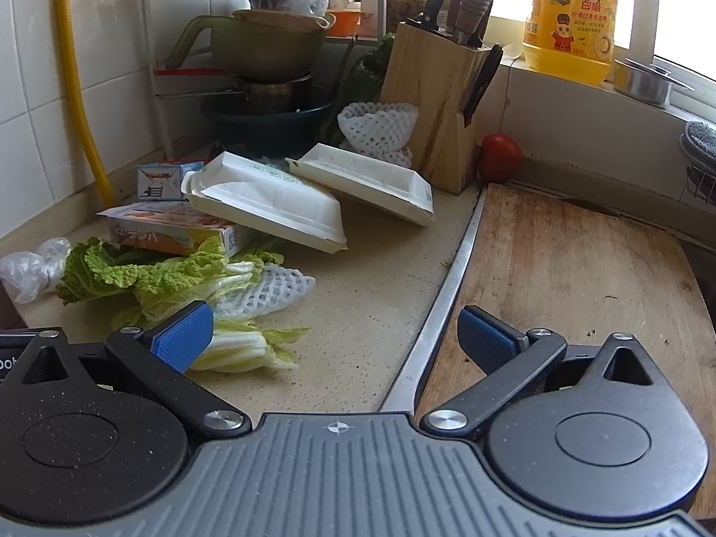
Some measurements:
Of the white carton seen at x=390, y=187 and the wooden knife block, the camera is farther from the wooden knife block.
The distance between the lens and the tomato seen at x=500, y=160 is 46.9 centimeters.
